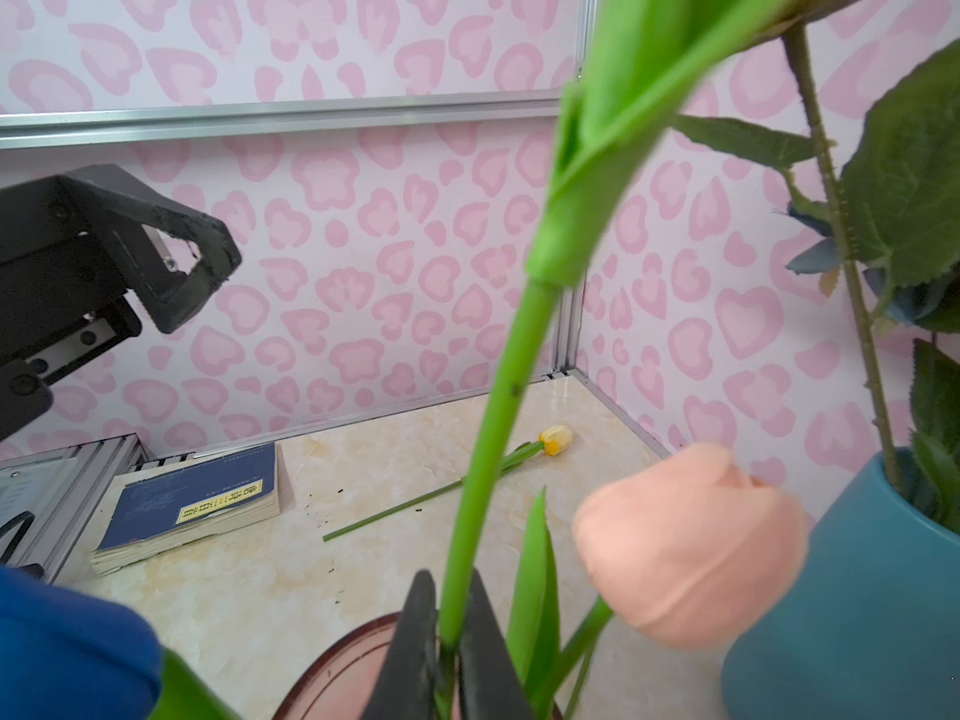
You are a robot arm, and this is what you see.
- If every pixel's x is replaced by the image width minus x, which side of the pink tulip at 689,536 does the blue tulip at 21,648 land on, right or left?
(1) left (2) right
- 2
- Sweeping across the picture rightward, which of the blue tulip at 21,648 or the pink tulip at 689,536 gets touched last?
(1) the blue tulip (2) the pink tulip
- 2
